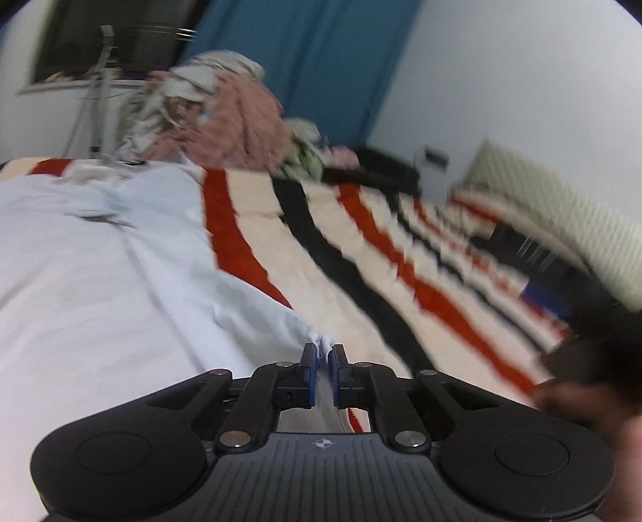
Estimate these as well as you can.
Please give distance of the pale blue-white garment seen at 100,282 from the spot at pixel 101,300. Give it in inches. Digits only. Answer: 1.3
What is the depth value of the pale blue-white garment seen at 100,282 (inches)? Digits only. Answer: 10.5
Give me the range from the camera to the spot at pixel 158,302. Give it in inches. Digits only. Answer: 11.1
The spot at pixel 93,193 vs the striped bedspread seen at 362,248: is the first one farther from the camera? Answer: nope
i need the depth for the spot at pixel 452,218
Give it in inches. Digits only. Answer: 48.1
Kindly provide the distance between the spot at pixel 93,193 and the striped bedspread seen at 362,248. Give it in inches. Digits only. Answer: 22.4
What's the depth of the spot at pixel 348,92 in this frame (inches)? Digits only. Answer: 71.8
